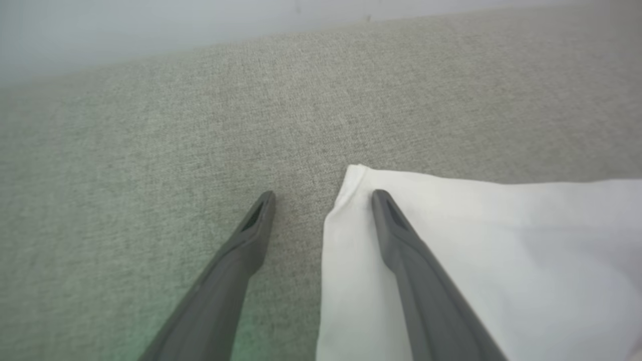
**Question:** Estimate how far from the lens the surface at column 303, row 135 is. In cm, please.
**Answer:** 13.1

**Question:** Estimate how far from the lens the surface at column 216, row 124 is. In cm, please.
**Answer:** 13.2

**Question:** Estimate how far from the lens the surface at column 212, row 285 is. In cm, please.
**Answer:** 6.7

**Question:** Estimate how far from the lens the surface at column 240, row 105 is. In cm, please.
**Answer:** 13.7

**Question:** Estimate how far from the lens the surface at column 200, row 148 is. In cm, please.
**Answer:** 12.7

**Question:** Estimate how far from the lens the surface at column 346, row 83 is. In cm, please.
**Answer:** 14.4

